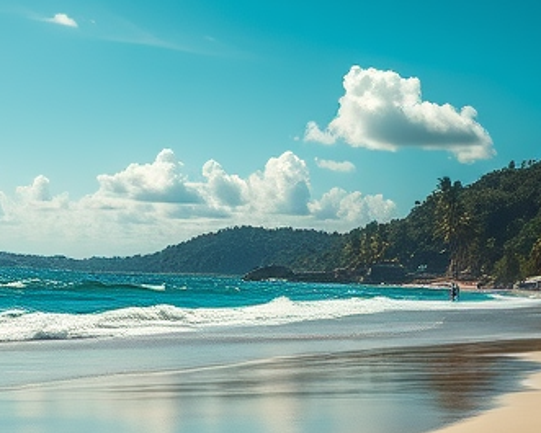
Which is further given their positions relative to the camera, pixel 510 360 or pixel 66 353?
pixel 66 353

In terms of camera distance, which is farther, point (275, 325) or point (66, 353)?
point (275, 325)

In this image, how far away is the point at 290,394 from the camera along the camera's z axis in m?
13.2

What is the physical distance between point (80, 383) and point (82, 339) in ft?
43.5

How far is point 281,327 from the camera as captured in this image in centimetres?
3494

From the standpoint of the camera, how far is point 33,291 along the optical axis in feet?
213

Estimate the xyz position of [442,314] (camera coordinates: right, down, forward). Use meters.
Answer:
(8.63, 4.95, 43.56)

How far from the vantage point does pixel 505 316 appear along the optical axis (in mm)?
40027

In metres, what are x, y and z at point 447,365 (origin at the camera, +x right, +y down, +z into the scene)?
(3.60, 3.03, 17.54)

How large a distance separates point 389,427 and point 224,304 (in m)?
54.3

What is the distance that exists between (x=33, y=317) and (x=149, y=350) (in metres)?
12.9

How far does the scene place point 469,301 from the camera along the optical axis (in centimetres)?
6662

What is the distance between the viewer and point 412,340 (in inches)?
991

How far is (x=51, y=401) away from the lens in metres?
12.9

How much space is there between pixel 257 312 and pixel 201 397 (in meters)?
32.5

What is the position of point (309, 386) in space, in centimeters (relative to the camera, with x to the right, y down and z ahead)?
(65, 281, 1421)

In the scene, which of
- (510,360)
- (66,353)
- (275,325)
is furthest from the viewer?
(275,325)

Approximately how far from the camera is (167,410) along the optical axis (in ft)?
38.4

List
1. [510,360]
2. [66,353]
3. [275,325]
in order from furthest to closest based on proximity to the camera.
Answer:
[275,325], [66,353], [510,360]

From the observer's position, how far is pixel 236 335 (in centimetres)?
2962

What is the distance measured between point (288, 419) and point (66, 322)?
23.0m

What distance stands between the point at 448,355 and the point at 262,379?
20.2 ft
